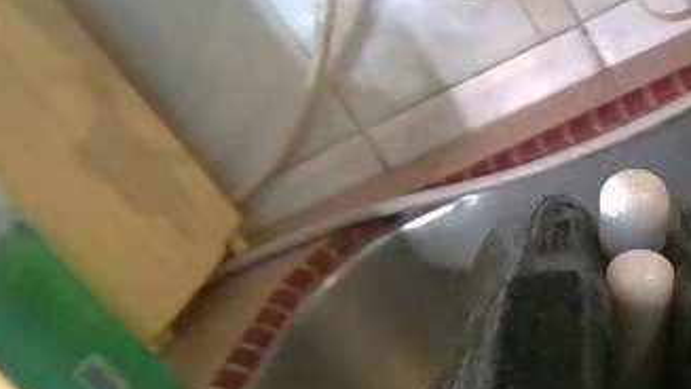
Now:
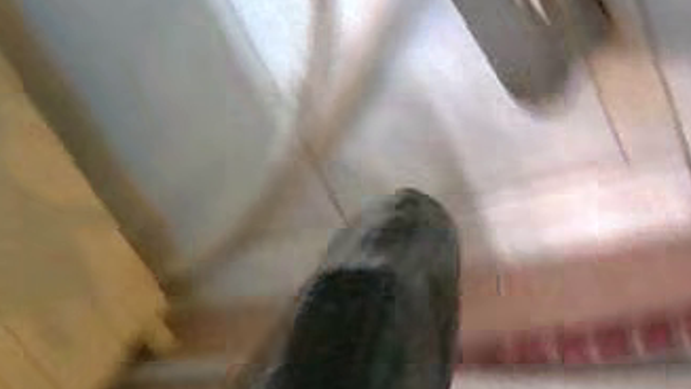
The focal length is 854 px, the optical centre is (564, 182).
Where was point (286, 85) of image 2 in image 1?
[308, 37]
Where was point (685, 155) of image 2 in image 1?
[579, 24]
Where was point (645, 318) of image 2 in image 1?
[571, 123]
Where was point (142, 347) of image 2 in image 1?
[232, 248]
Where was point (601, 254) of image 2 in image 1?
[539, 106]
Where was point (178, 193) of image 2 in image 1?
[236, 138]
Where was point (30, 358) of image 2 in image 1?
[172, 244]
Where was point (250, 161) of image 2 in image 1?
[286, 100]
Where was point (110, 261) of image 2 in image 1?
[201, 187]
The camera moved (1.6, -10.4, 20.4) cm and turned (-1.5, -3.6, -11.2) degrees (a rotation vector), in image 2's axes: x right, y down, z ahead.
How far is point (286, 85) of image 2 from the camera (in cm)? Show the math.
In image 1: (308, 37)
Lens distortion: small
With the camera's turn undone = (308, 37) rotated by (1.5, 3.6, 11.2) degrees = (399, -25)
Disparity in x = 399 − 286 = 113 px
Pixels from centre = 399 − 564 = -165 px
Depth = (focal length × move right − pixels from centre × move ahead) / disparity = (854 × 1.6 − (-165) × 20.4) / 113 = (1366.4 − (-3366)) / 113 = 4732.4 / 113 = 41.9 cm
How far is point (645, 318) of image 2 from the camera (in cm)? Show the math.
In image 1: (571, 123)
Lens distortion: small
With the camera's turn undone = (571, 123) rotated by (1.5, 3.6, 11.2) degrees = (638, 108)
Disparity in y = 108 − 318 = -210 px
Pixels from centre = 108 − 182 = -74 px
Depth = (focal length × move down − pixels from centre × move ahead) / disparity = (854 × (-10.4) − (-74) × 20.4) / (-210) = (-8881.6 − (-1509.6)) / (-210) = -7372 / (-210) = 35.1 cm
